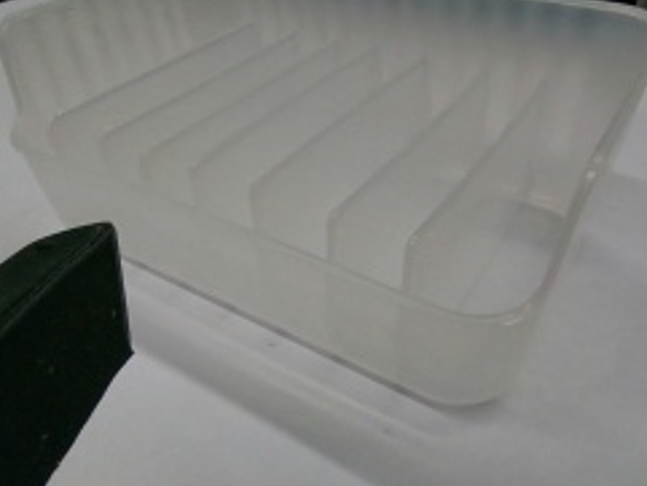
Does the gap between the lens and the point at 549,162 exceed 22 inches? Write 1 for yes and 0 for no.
0
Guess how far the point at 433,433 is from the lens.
18.3 centimetres.
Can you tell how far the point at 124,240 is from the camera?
23.6 centimetres.
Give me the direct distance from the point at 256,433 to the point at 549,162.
16.5 centimetres.
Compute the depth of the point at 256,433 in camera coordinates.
18.7 centimetres.
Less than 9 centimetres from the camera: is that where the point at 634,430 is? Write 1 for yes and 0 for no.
0
